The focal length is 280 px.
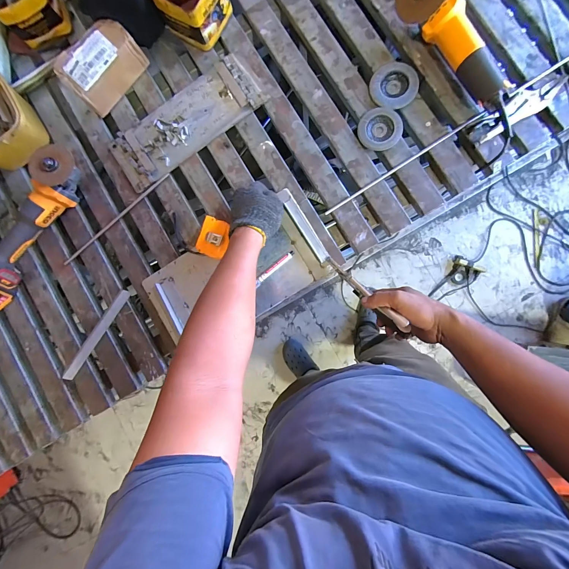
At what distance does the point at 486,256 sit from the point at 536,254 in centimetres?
22.2

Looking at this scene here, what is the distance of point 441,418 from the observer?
314 mm

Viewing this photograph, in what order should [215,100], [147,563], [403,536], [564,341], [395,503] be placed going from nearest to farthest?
[147,563] → [403,536] → [395,503] → [215,100] → [564,341]

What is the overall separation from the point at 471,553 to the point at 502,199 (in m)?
1.586

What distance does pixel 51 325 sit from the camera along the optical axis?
64.0cm

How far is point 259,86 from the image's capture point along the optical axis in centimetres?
59.8

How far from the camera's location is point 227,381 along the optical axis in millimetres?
338

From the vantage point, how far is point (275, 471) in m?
0.332

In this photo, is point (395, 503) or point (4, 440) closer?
point (395, 503)

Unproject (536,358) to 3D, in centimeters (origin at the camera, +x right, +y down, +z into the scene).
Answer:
(30.7, 9.0, 34.3)

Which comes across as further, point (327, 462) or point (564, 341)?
point (564, 341)

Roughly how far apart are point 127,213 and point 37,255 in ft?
0.766

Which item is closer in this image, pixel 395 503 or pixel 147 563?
pixel 147 563

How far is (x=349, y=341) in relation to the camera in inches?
55.10

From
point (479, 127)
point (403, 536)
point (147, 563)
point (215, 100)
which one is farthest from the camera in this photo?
point (215, 100)

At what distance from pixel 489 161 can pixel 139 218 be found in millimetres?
733

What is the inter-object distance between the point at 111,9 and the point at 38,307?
24.71 inches

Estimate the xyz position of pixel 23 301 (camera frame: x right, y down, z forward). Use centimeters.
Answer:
(-59.1, 3.8, 63.7)

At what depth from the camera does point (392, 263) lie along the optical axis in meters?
1.389

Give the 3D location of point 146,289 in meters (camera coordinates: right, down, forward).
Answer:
(-0.299, 0.011, 0.611)

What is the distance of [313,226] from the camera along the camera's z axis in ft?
1.938

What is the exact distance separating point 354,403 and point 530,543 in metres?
0.175

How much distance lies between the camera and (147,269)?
0.627 m
